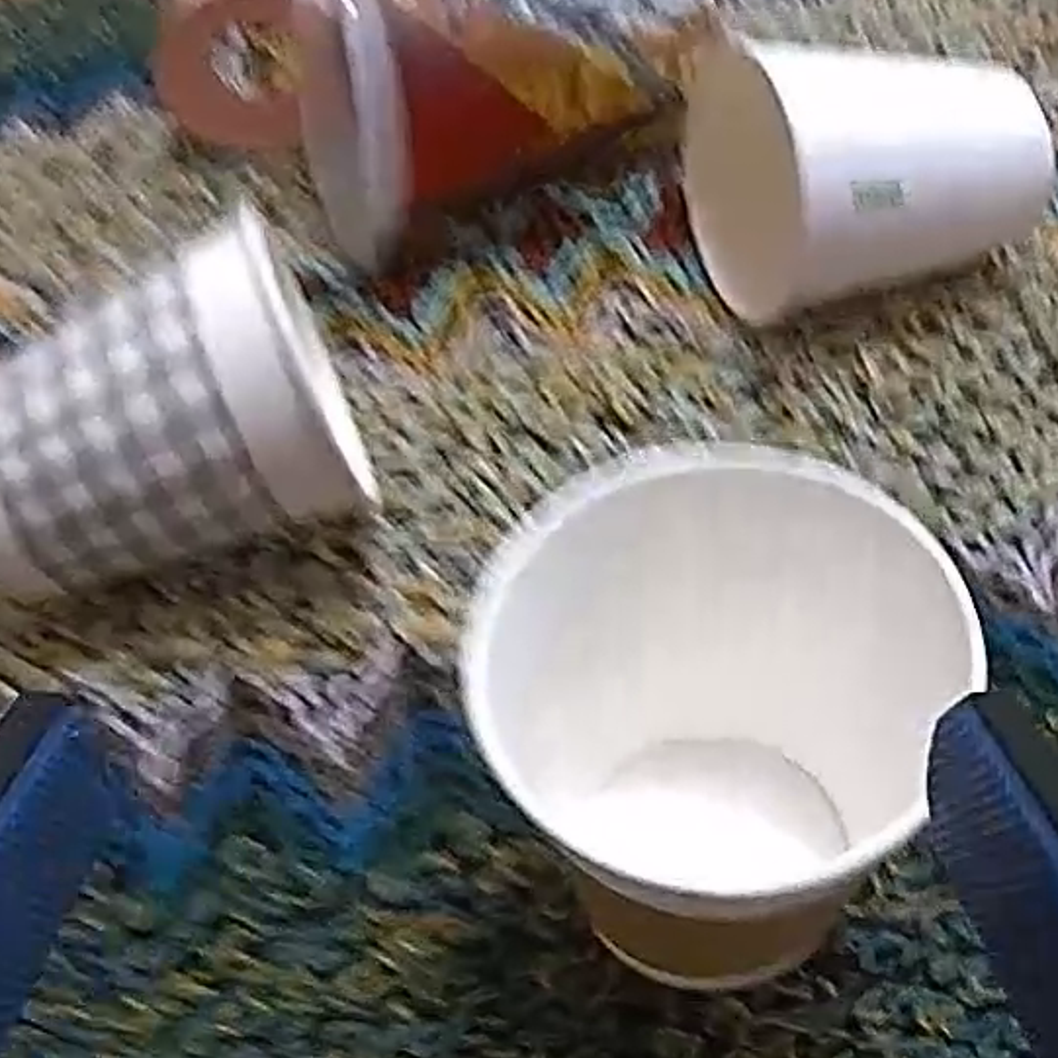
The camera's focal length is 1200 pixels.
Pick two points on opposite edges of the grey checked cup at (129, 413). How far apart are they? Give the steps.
True size ≈ 5.9 cm
Edges: (88, 303), (186, 563)
Size in the image = √((186 − 88)² + (563 − 303)²) = 278 px
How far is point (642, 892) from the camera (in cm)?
14.3
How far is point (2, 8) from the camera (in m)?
0.480
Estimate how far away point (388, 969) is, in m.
0.208
